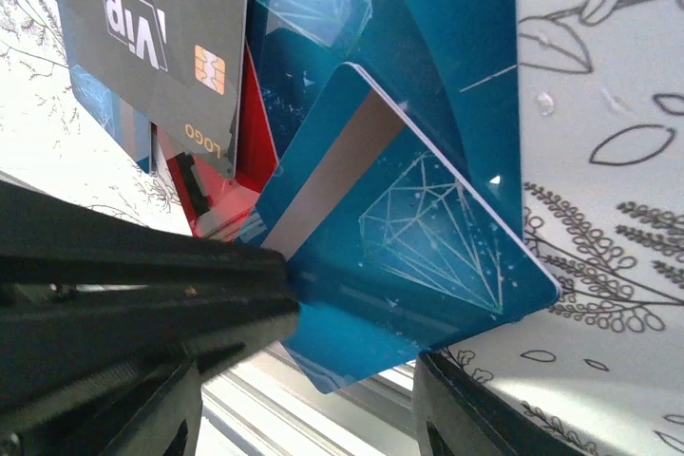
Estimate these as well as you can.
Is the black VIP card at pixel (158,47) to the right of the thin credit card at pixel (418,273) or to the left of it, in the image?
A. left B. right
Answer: A
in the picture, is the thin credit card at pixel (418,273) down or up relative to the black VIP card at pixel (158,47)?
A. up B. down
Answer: B
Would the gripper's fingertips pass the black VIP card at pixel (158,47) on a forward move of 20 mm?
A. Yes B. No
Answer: B
